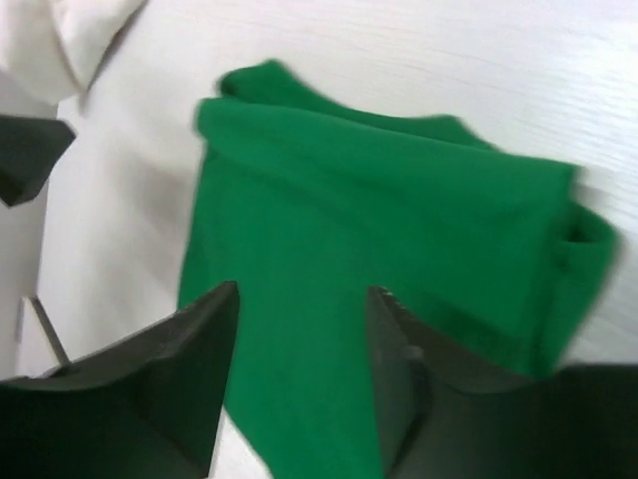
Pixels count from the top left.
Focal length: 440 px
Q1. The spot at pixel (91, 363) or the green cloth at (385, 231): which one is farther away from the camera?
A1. The green cloth at (385, 231).

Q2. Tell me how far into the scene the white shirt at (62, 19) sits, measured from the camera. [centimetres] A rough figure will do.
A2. 44 centimeters.

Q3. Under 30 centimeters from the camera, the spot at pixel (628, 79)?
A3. Yes.

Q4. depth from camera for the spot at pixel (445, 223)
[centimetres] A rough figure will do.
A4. 19 centimeters.

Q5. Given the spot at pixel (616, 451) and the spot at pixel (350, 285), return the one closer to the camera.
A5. The spot at pixel (616, 451).

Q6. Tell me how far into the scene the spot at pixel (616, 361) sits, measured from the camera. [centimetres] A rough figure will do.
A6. 15 centimeters.

